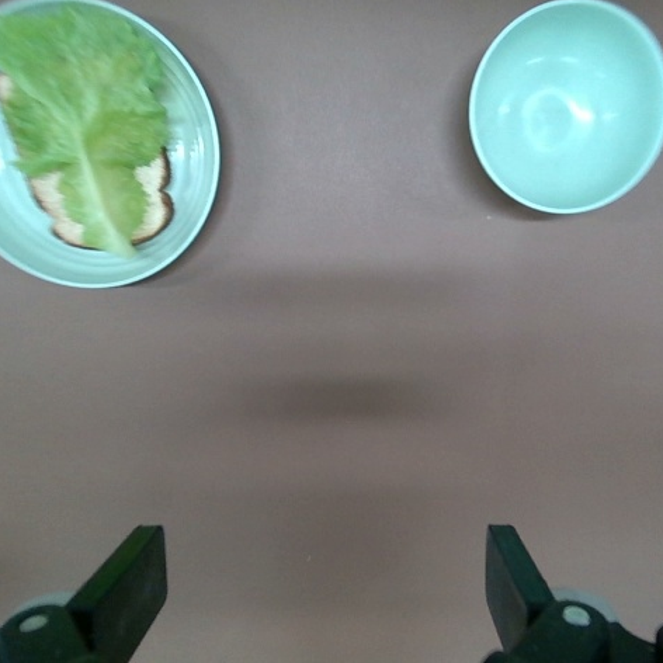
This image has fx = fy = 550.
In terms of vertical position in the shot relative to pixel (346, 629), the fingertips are further up.
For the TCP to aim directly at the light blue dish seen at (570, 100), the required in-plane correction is 0.16 m to the right and 0.21 m up.
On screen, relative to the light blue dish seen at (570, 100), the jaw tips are lower.
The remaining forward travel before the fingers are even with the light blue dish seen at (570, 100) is 0.25 m.
